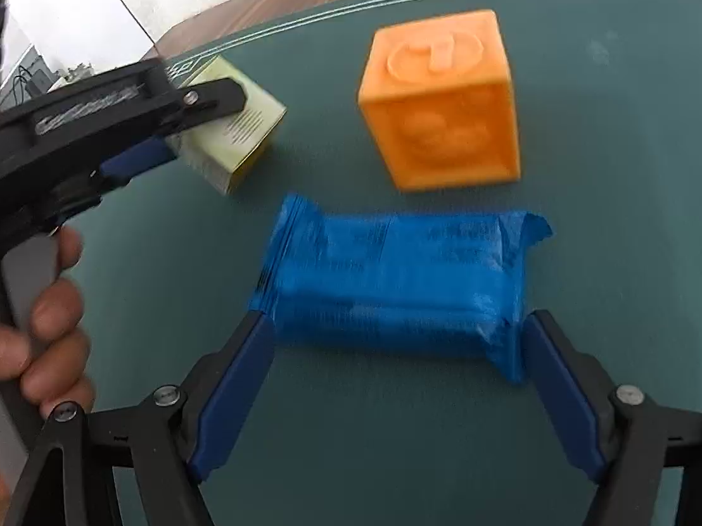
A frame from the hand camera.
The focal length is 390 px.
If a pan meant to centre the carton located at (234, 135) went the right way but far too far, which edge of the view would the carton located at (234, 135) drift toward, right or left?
right
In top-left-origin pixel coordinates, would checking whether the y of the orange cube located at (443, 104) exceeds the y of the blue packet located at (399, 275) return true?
no
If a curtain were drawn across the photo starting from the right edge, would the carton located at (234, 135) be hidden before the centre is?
no
